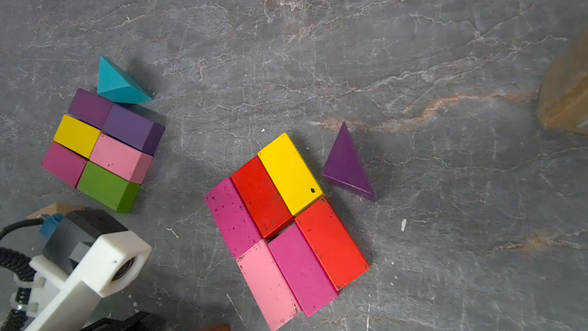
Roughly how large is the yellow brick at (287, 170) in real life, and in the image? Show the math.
True size ≈ 6.0 cm
Edges: (270, 143), (309, 205)
Size in pixels = sqrt((309 - 270)^2 + (205 - 143)^2) = 73 px
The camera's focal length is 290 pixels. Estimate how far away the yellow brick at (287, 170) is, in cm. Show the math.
Depth = focal length * true size / size in pixels = 290 * 6.0 / 73 = 23.8 cm
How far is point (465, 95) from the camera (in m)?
0.224
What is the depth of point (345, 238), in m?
0.215
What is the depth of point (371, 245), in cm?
22.4
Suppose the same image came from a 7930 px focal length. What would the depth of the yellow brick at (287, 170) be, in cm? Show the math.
Depth = focal length * true size / size in pixels = 7930 * 6.0 / 73 = 651.8 cm
